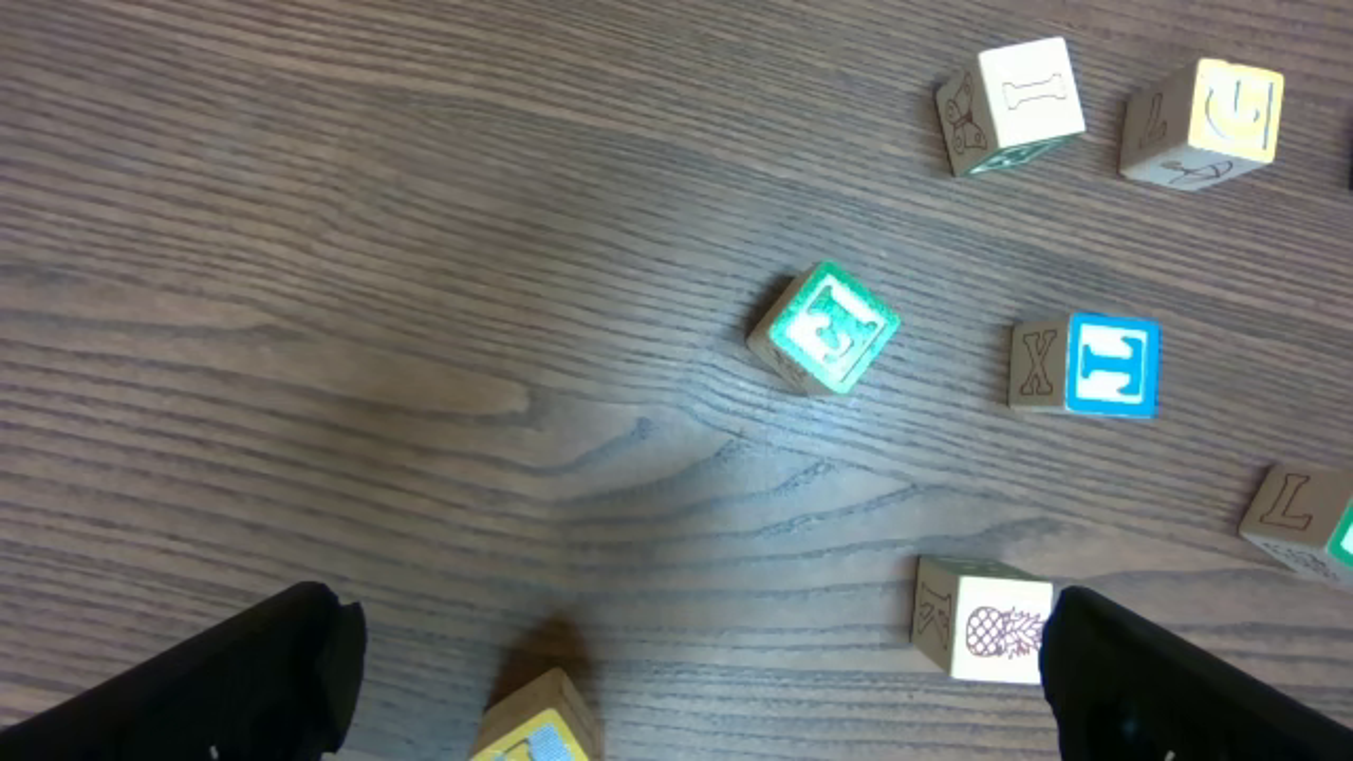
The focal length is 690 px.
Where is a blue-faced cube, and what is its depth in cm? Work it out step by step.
Location: (1083, 356)
Edges: (1082, 414), (1088, 312)
Apparent span = sqrt((1088 - 1082)^2 + (414 - 312)^2) = 102 px
Actual span: about 3.1 cm
Distance = focal length * actual span / apparent span = 690 * 3.1 / 102 = 21.0 cm
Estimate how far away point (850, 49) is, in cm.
23.9
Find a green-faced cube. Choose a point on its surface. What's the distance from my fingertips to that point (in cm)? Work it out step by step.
Where the fingertips would meet: at (672, 625), depth: about 9.5 cm
Green-faced cube: at (825, 330), depth: about 20.2 cm
Forward = object depth - fingertip depth = 20.2 - 9.5 = 10.7 cm
Right of the fingertips: about 4.4 cm
Down from the fingertips: about -4.9 cm
Distance = sqrt(forward^2 + right^2 + down^2) = sqrt(10.7^2 + 4.4^2 + (-4.9)^2) = 12.6 cm
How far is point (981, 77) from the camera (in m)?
0.211
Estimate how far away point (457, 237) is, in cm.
22.3
